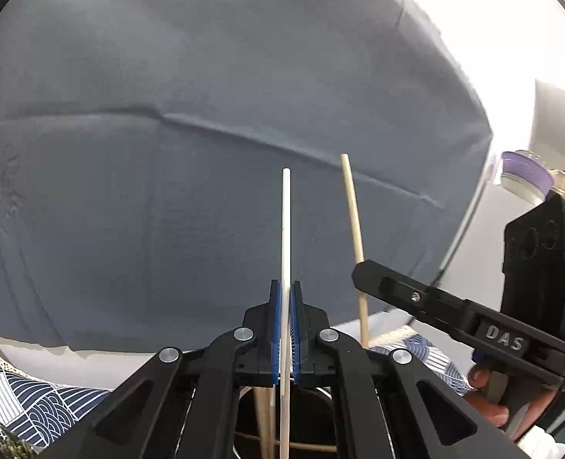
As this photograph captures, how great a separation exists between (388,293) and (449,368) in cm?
55.1

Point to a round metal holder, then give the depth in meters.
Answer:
(324, 393), 0.165 meters

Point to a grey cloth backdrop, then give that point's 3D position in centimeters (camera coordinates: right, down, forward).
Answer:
(168,151), at (-9.4, -6.4, 17.4)

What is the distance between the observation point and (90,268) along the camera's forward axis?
18.1cm

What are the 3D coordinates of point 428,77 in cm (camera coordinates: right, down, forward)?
(22.4, -23.5, 25.9)

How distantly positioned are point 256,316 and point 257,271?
19.3 cm

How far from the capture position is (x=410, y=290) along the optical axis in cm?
11.0

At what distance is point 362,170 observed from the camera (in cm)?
28.2

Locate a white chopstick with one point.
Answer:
(285, 248)

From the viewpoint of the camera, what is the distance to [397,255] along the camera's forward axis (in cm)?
43.9

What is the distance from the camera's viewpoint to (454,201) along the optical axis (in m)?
0.479

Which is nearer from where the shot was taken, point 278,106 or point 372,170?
point 278,106

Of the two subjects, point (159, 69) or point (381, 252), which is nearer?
point (159, 69)

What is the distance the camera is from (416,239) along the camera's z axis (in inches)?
17.70

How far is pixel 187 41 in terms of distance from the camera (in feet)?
0.443

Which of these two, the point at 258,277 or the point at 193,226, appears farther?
the point at 258,277

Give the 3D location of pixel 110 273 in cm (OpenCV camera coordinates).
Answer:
(-17.7, 4.5, 19.5)

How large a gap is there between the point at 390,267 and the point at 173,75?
476 mm

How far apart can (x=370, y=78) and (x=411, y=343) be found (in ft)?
1.838

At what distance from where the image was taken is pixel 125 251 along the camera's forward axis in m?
0.194
